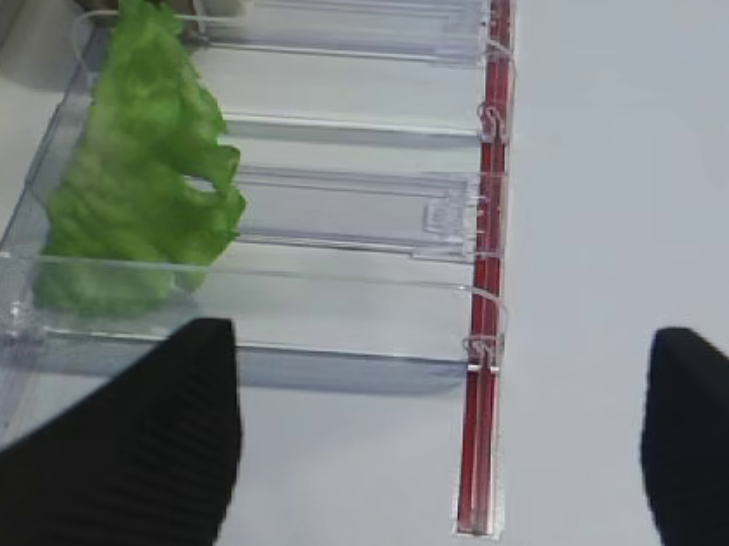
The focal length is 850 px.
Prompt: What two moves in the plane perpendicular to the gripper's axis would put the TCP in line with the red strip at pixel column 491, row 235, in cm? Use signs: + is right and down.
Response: (+1.7, +7.4)

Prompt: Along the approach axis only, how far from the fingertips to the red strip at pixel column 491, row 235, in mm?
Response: 205

